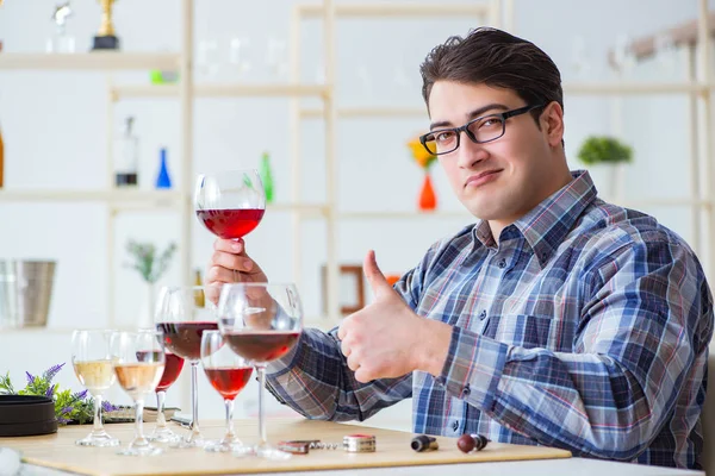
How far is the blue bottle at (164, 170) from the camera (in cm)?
536.2
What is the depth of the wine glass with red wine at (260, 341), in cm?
196.1
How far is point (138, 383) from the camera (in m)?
2.042
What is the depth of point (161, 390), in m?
2.212
